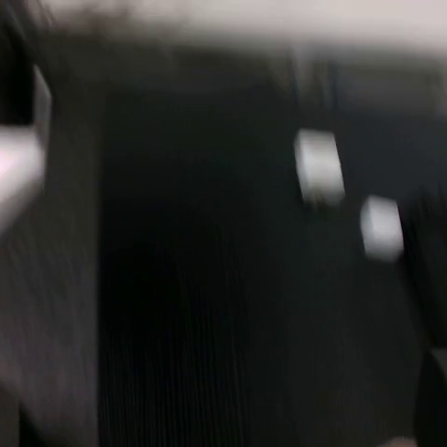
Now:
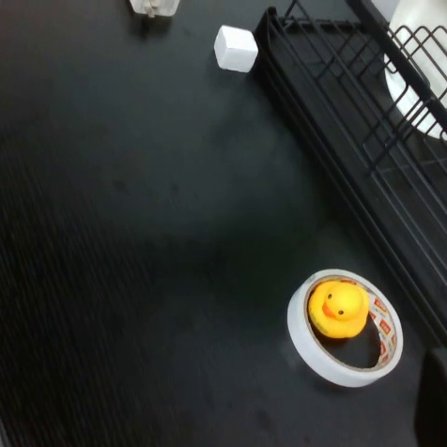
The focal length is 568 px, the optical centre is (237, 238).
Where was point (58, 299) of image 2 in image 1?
[165, 437]
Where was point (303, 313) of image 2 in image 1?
out of view
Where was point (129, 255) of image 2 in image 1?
[230, 408]
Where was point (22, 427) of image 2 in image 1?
out of view
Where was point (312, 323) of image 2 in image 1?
out of view
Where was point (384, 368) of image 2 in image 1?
out of view
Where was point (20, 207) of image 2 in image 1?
[157, 349]
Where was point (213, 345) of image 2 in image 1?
out of view
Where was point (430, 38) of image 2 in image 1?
out of view
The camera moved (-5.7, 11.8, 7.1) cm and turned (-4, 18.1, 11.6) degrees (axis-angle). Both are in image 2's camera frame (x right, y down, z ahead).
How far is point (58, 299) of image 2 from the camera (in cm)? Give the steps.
In image 1: (165, 437)
Lens distortion: small
Corrected for the turn = (165, 437) rotated by (4, -18.1, -11.6) degrees = (16, 438)
Shift in y = 438 - 299 = 139 px
Pixels from centre = 438 - 238 = 200 px
Depth = (focal length * move down - pixels from centre * move ahead) / shift = (568 * 11.8 - 200 * 7.1) / 139 = (6702.4 - 1420) / 139 = 5282.4 / 139 = 38.0 cm
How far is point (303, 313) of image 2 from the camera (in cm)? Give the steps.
In image 1: out of view, so can't triangulate
Depth by eye ≈ 43.6 cm
